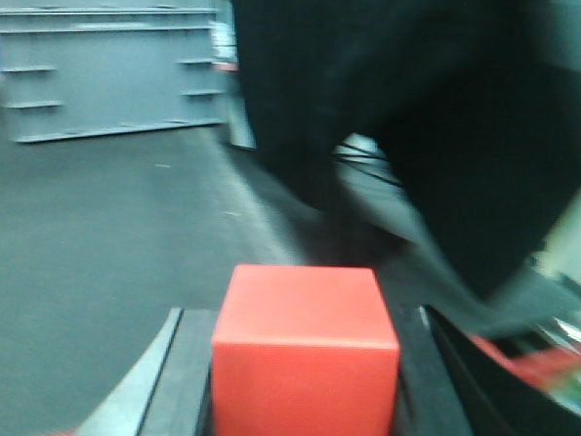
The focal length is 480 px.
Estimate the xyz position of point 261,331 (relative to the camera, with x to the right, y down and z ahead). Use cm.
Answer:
(-0.6, 2.2, 9.4)

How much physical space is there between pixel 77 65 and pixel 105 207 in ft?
1.174

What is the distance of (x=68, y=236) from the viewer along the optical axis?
62.4cm

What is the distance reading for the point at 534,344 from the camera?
0.468m

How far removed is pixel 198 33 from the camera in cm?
96.3

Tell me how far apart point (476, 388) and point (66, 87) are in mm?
980

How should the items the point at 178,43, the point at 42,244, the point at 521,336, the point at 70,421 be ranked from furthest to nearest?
the point at 178,43, the point at 42,244, the point at 521,336, the point at 70,421

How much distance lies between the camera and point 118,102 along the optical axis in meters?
0.957

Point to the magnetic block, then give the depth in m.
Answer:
(301,361), 0.092 m

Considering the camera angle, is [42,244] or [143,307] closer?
[143,307]

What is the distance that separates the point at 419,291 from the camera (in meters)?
0.538

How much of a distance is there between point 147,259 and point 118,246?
5.0 cm

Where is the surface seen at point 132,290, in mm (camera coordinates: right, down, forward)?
(-170, 78, 527)

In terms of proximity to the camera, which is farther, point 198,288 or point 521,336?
point 198,288

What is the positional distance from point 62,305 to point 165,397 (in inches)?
18.53

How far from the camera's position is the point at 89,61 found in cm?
90.5

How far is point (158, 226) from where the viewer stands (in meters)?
0.657

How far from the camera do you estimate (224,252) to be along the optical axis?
1.975ft
